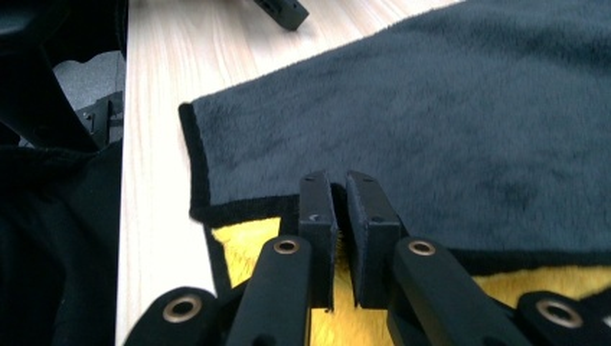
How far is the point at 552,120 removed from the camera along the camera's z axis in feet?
0.523

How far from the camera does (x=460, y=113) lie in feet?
0.564

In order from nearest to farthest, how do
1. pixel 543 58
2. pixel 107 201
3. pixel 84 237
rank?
pixel 543 58, pixel 84 237, pixel 107 201

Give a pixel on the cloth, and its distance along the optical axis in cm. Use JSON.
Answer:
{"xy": [433, 108], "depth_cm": 17.7}

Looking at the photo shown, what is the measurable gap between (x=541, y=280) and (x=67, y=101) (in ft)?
1.639

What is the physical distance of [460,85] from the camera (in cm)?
18.1

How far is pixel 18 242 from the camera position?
0.249 m

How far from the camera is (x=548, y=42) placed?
176mm

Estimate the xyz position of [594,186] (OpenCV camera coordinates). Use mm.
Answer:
(131, 6, 140)

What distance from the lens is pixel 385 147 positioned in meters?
0.171

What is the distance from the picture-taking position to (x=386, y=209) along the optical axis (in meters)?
0.081

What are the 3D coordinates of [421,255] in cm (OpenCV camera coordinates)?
(2.5, 1.8, 6.7)

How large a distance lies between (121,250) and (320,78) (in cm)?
15.5

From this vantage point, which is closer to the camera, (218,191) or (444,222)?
(444,222)

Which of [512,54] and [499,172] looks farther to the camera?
[512,54]

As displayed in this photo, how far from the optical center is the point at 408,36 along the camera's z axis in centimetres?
20.7

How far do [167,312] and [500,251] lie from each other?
13.5 centimetres

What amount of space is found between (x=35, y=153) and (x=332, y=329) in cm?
33.4
